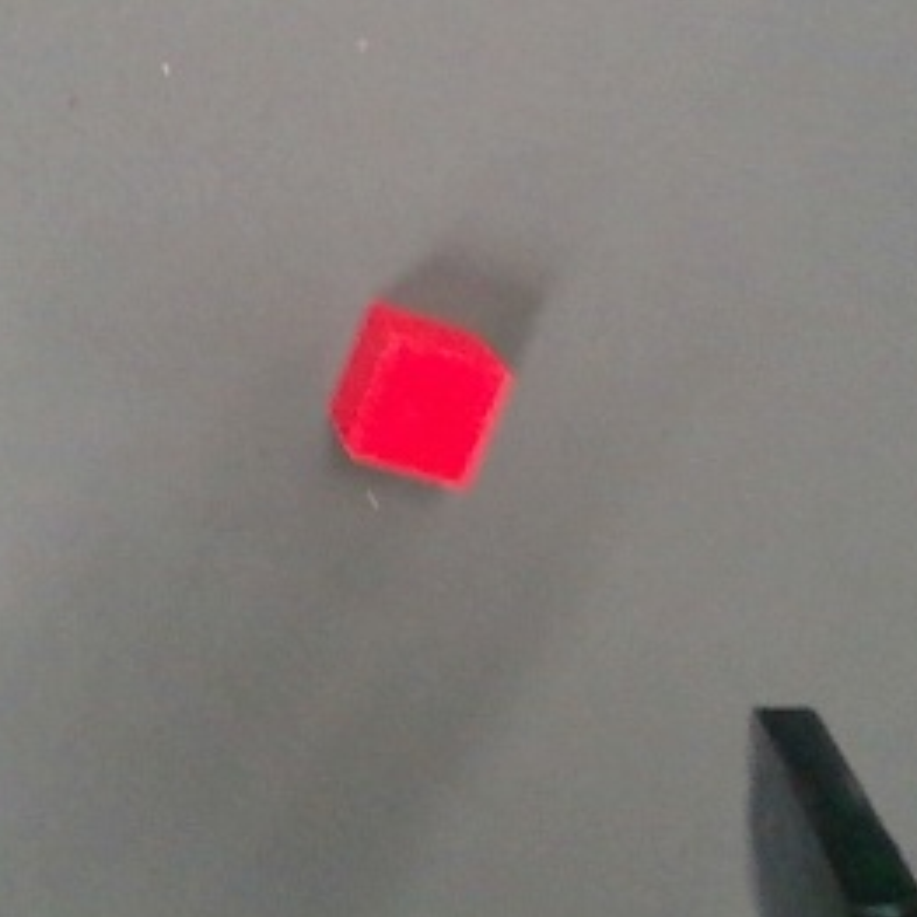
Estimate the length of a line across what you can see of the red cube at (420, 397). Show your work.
Actual size ≈ 4.3 cm
Edge pixels: (345, 373), (495, 422)
Size in pixels = sqrt((495 - 345)^2 + (422 - 373)^2) = 158 px
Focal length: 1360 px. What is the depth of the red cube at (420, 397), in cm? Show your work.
Distance = focal length * actual size / size in pixels = 1360 * 4.3 / 158 = 37.0 cm
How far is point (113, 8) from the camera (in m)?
0.352
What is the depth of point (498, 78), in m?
0.380
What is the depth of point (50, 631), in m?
0.387
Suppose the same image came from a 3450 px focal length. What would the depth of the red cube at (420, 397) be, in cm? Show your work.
Distance = focal length * actual size / size in pixels = 3450 * 4.3 / 158 = 93.9 cm
